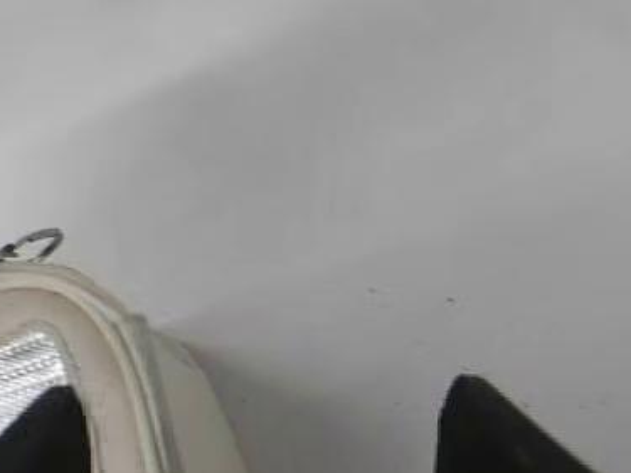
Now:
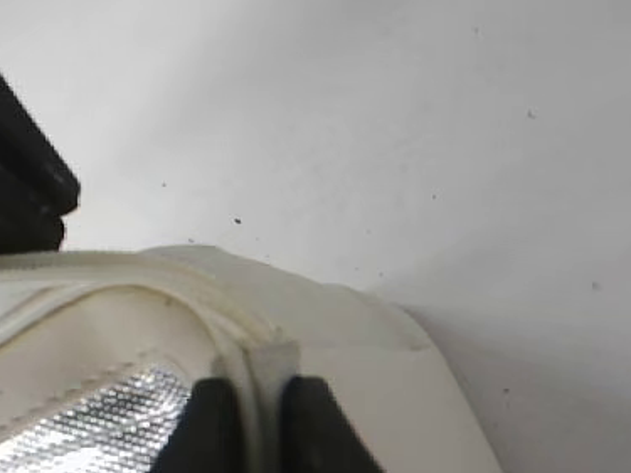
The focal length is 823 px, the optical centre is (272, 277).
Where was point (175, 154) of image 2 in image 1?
[39, 218]
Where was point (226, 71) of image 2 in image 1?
[85, 163]
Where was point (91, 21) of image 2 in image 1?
out of view
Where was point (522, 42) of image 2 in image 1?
[290, 172]
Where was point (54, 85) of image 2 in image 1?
out of view
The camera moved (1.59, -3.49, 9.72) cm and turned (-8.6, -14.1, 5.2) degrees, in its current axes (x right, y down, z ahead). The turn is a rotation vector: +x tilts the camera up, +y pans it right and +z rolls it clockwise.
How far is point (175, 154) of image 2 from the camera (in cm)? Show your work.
Match in image 1: (39, 218)
Lens distortion: small
With the camera's turn undone = (39, 218) rotated by (8.6, 14.1, -5.2) degrees = (235, 108)
Parallax in x = 235 - 175 = 60 px
Pixels from centre = 235 - 272 = -37 px
Depth = (focal length * move right - pixels from centre * move ahead) / parallax = (823 * 1.59 - (-37) * 9.72) / 60 = (1308.57 - (-359.64)) / 60 = 1668.21 / 60 = 27.8 cm
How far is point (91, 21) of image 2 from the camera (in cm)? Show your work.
Match in image 1: out of view, so can't triangulate
Estimated depth: about 28.1 cm
